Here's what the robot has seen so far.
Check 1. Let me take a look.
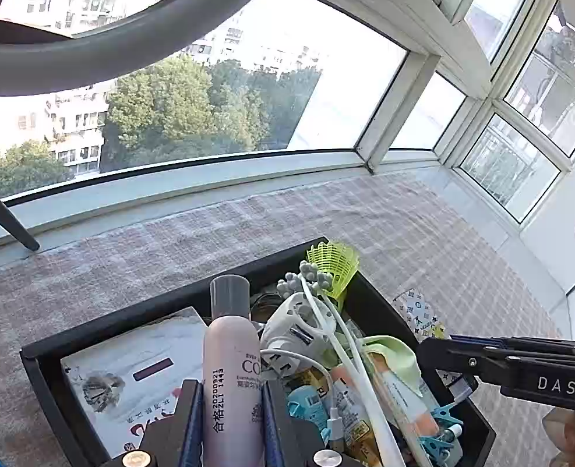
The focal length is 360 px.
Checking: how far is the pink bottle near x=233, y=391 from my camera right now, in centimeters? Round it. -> Approximately 10 centimeters
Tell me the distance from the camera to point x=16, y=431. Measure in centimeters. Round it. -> Approximately 17 centimeters
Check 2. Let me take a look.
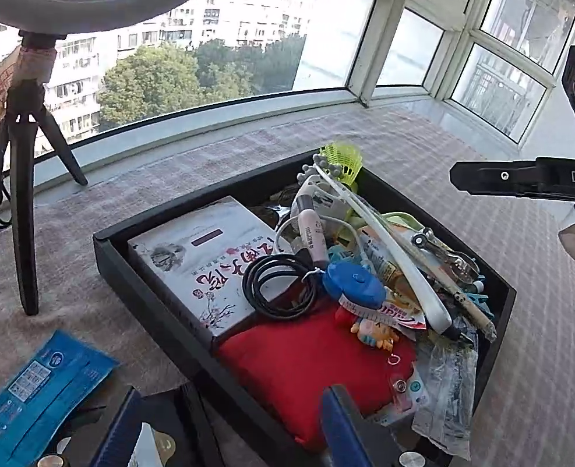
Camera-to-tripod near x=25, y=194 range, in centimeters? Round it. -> Approximately 22 centimeters
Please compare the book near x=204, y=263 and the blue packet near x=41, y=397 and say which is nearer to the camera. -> The blue packet
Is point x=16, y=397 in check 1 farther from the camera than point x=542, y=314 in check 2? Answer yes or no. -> No
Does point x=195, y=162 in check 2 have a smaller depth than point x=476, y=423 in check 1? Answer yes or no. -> No
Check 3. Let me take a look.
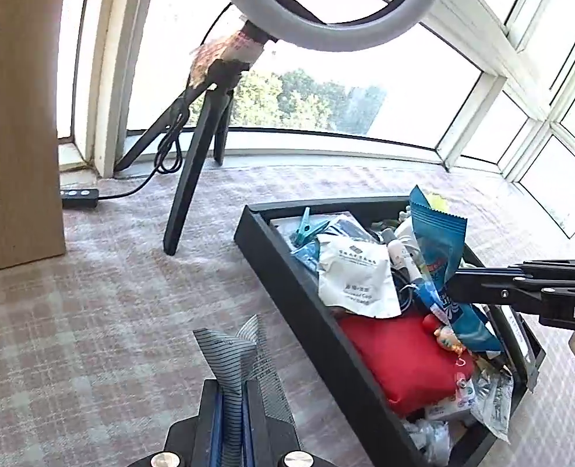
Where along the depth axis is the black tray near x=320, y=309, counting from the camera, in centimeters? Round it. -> Approximately 29 centimeters
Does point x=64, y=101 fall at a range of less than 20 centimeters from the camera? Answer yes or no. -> No
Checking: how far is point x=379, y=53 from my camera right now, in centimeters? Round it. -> Approximately 59 centimeters
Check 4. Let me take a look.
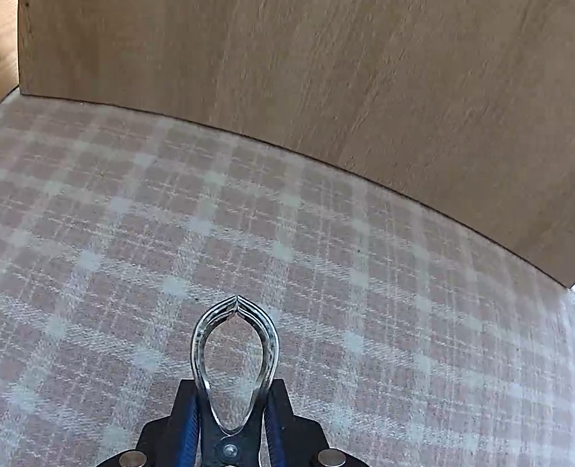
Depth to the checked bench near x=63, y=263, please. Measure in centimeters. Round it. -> Approximately 15 centimeters
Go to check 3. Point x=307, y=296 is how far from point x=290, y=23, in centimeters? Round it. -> Approximately 24 centimeters
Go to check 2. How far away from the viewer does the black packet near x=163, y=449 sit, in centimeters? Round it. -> Approximately 19 centimeters
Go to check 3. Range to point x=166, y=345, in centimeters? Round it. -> Approximately 26 centimeters
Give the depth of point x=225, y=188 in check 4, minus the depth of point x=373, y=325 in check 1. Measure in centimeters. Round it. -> -19 centimeters
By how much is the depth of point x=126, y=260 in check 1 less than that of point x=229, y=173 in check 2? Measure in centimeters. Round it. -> 12 centimeters
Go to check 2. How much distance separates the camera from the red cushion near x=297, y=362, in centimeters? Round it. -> Approximately 23 centimeters
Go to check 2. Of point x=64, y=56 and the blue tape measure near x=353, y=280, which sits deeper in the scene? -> Point x=64, y=56
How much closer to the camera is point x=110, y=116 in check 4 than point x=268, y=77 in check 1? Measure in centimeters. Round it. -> 27 centimeters
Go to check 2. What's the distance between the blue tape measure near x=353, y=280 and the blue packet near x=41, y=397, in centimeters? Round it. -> Approximately 24 centimeters
